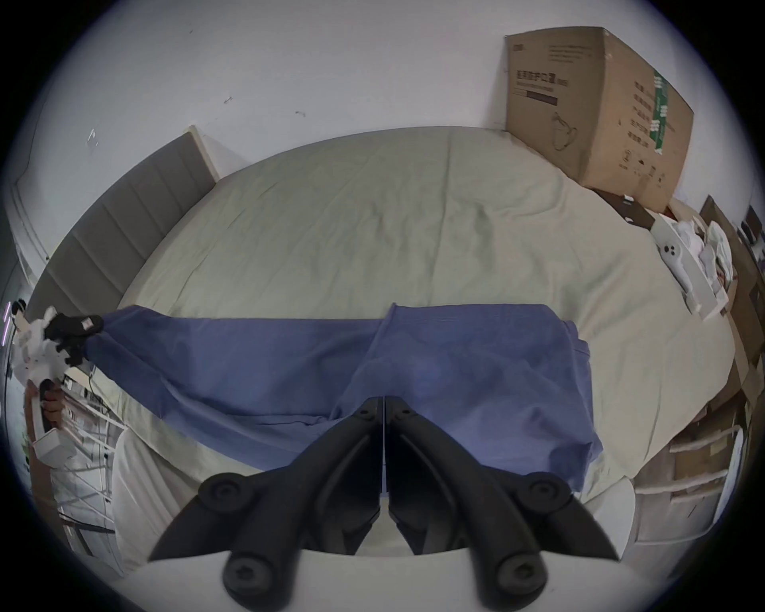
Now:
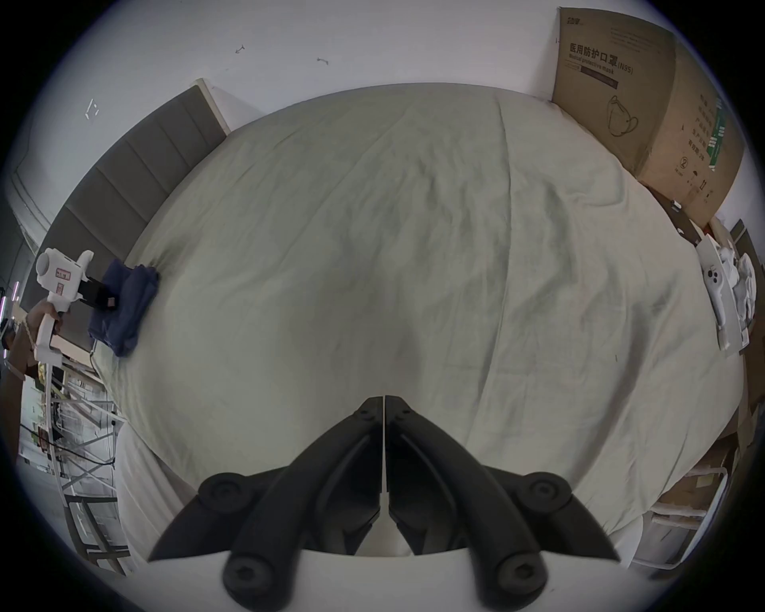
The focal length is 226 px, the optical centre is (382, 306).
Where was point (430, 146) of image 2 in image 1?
[383, 189]
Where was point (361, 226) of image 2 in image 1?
[326, 257]
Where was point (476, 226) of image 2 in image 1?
[411, 248]
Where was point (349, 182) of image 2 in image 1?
[318, 225]
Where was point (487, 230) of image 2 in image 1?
[420, 250]
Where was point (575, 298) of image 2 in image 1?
[496, 289]
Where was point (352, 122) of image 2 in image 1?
[323, 173]
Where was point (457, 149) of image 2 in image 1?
[404, 190]
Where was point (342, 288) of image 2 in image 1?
[311, 301]
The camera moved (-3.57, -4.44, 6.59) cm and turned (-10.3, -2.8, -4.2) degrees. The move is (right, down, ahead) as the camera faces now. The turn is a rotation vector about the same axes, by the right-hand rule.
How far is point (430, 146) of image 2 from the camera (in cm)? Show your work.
Match in image 1: (383, 189)
Lens distortion: too large to triangulate
Depth ≈ 29.7 cm
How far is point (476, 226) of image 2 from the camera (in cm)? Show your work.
Match in image 1: (411, 248)
Lens distortion: too large to triangulate
Depth ≈ 21.2 cm
